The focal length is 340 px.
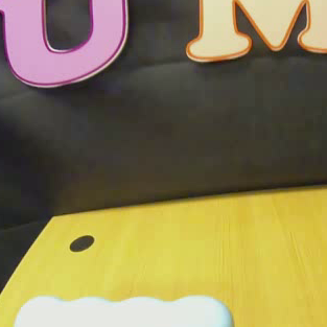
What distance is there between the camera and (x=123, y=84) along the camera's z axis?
2.038 feet

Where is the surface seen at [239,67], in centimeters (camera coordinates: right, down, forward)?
(12.2, -20.1, 58.0)

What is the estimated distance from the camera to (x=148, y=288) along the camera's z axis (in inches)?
18.56

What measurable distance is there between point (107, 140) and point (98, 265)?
0.895ft

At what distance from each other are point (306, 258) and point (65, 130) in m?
0.536

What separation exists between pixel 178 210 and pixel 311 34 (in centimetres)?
46.9

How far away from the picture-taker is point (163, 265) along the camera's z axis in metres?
0.520

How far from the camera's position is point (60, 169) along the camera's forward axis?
2.360 feet

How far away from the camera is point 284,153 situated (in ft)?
2.095

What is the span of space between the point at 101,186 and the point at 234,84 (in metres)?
0.359

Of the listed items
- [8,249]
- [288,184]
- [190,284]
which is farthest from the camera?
[8,249]

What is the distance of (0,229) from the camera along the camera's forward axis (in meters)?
0.794

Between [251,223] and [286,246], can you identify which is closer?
[286,246]

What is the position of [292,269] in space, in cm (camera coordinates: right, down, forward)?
(18.1, 17.3, 43.0)

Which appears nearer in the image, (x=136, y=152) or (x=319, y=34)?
(x=319, y=34)

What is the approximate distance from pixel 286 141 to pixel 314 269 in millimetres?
308

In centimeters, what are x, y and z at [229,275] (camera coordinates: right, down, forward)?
(9.2, 18.5, 45.6)

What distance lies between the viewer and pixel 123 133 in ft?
2.183

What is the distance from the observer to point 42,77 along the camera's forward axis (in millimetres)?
626

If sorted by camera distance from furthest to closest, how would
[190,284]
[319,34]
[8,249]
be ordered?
[8,249] → [319,34] → [190,284]

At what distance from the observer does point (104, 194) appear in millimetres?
735

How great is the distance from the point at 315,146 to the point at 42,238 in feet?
2.050

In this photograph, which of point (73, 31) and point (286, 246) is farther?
point (73, 31)
